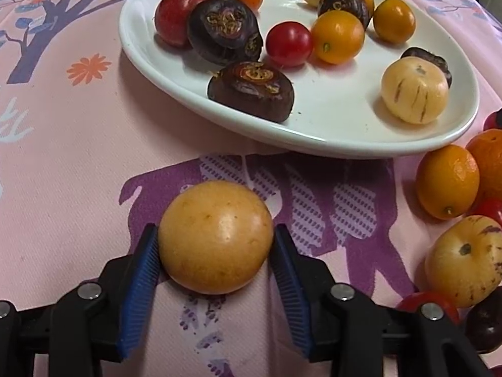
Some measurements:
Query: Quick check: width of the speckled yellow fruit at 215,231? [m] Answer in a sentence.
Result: The physical width of the speckled yellow fruit at 215,231 comes out to 0.040 metres.
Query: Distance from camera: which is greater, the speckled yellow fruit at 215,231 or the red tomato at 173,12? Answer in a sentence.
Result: In terms of distance to the camera, between the speckled yellow fruit at 215,231 and the red tomato at 173,12 the larger belongs to the red tomato.
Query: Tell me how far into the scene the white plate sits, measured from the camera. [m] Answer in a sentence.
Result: Measured from the camera, the white plate is 0.161 metres away.
